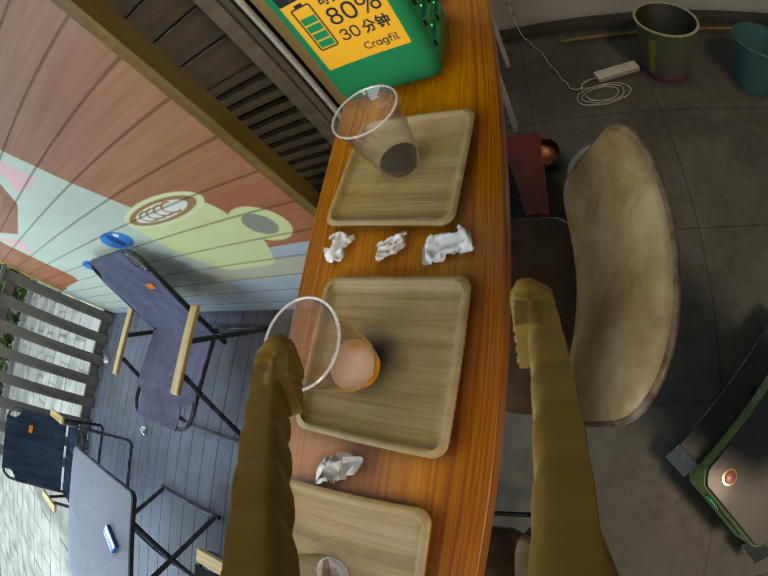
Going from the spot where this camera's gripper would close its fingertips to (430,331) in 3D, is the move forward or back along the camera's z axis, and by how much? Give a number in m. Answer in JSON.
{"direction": "forward", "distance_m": 0.254}

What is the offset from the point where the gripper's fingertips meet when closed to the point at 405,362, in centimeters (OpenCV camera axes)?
(1.5, 6.3, 25.4)

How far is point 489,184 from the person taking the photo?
0.47m

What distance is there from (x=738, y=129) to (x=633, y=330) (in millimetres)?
1538

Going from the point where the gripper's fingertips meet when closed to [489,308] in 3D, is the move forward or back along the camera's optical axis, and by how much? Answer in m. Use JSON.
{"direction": "forward", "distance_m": 0.239}

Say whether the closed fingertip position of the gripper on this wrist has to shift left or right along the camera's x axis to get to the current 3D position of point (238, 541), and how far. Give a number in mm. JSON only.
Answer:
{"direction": "left", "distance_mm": 38}

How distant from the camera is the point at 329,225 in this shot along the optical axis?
1.878 ft

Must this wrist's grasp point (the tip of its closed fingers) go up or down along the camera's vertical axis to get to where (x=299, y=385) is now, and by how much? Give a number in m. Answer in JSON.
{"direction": "down", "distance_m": 0.019}

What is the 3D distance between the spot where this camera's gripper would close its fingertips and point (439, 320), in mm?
260

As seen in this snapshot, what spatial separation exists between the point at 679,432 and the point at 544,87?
1.57 meters

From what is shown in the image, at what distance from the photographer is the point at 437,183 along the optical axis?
0.50m

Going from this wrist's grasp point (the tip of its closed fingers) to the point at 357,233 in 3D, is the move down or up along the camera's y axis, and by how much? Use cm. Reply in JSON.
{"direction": "up", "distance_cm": 9.6}

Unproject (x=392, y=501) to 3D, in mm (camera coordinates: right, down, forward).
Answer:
(9, 231, 377)

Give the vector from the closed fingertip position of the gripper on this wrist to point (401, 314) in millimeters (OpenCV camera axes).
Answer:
(12, 11, 279)

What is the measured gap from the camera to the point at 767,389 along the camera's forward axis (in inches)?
24.89

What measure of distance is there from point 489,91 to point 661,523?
1.25 metres

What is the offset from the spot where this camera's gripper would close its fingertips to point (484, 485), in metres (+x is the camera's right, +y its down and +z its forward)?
(0.091, 0.176, 0.170)

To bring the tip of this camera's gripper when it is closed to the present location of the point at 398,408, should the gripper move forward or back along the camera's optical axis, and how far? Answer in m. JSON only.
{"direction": "forward", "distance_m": 0.237}

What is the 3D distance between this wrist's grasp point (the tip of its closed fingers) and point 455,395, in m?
0.23

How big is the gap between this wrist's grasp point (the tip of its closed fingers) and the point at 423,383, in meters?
0.25
